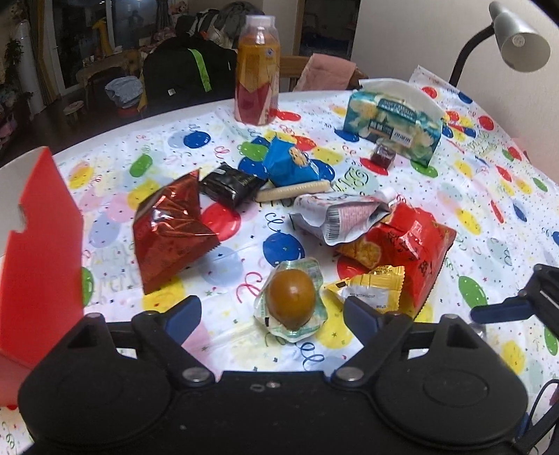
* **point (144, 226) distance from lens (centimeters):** 19
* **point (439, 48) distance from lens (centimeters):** 59
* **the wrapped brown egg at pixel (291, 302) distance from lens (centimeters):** 19
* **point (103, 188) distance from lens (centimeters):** 29
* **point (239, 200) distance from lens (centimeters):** 26
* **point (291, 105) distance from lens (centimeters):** 47
